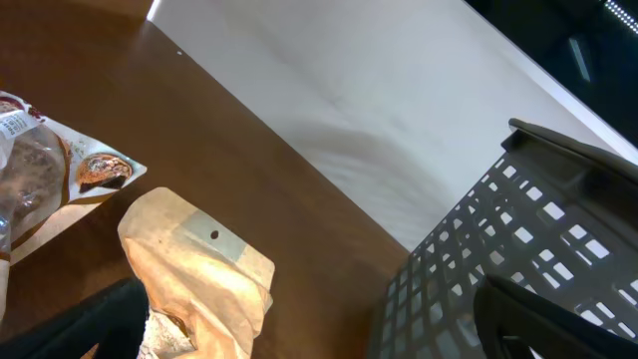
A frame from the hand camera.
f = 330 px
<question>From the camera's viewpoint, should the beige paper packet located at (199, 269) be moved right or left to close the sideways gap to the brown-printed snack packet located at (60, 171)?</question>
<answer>Left</answer>
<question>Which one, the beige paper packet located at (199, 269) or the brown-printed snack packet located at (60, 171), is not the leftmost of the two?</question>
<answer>The beige paper packet</answer>
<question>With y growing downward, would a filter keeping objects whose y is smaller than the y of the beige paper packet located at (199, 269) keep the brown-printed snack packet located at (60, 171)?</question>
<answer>Yes</answer>
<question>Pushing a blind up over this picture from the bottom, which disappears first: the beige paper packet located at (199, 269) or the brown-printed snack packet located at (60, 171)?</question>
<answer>The beige paper packet</answer>
